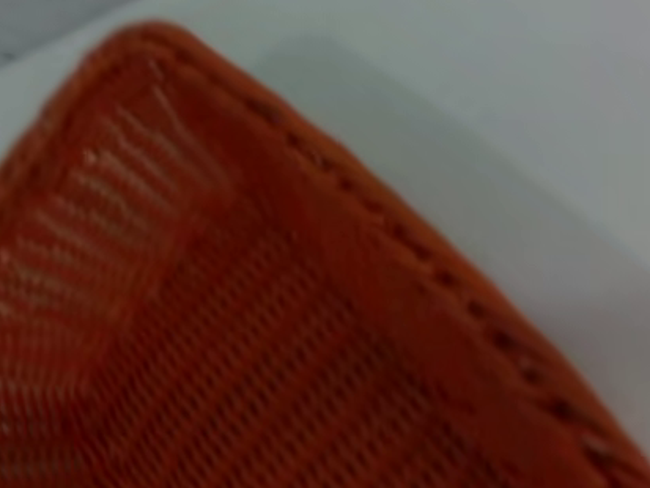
| less depth (the spot at pixel <628, 263> vs the spot at pixel <192, 326>) | The spot at pixel <628, 263>. |
| sensor-to-spot at pixel <625, 166> distance | 0.373 m. |
| depth at the spot at pixel <421, 5> | 0.435 m. |
| lens-to-spot at pixel <603, 48> distance | 0.390 m. |
